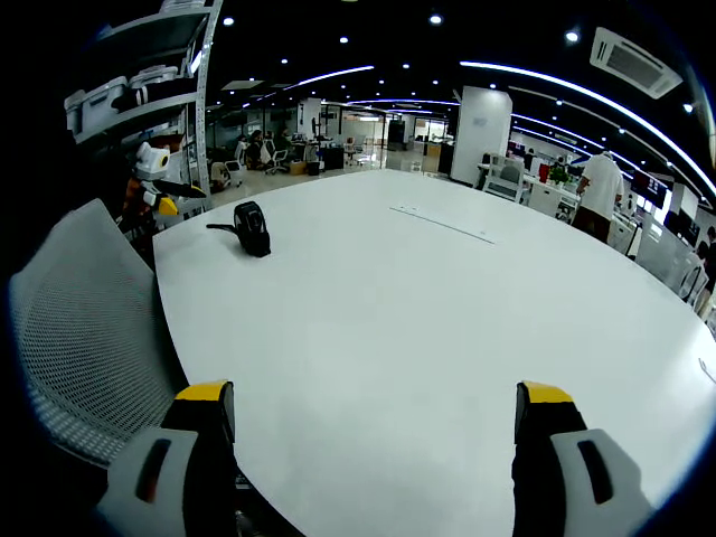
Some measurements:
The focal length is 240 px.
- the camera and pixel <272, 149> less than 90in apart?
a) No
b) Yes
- a
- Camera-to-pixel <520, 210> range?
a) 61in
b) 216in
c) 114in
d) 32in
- d
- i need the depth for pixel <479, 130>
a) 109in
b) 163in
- b
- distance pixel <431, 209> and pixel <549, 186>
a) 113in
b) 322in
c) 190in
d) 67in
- a
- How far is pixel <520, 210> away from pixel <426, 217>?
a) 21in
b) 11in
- a
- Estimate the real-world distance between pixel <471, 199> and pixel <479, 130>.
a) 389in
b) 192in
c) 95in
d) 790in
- b
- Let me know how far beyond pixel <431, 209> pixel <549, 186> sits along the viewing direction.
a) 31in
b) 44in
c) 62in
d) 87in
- c
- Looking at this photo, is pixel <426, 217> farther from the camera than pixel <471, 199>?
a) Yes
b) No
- b
